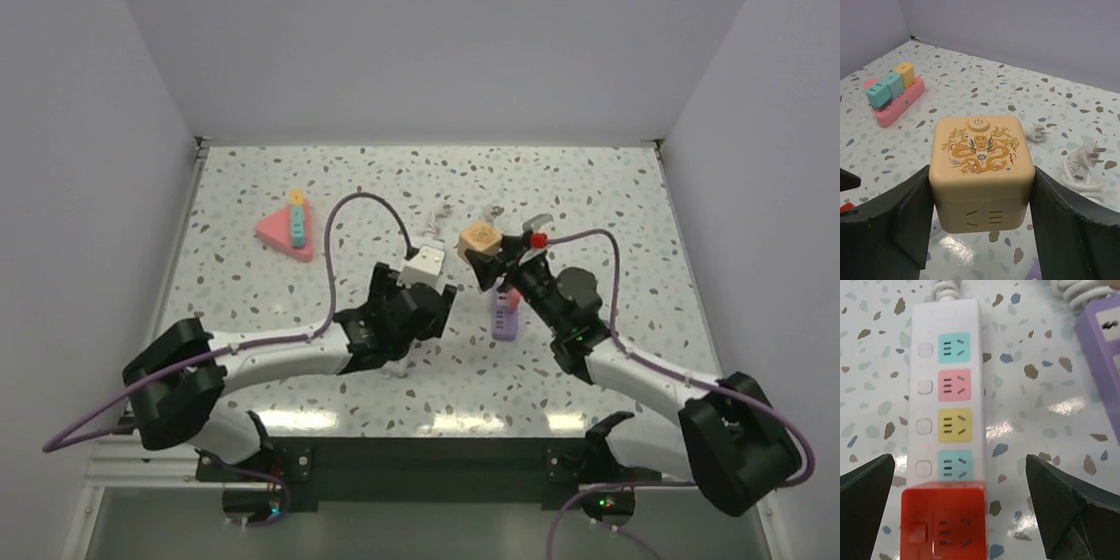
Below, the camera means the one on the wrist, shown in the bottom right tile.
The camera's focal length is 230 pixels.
the red cube at (943, 522) from gripper fingertips ... 4.6 cm.
fingertips → the white power strip at (947, 367) ... 12.1 cm.
the purple power strip at (1116, 367) lateral displacement from the gripper axis ... Right 15.1 cm.
the purple power strip at (1116, 367) forward offset from the gripper tips along the gripper's axis ... 10.5 cm.
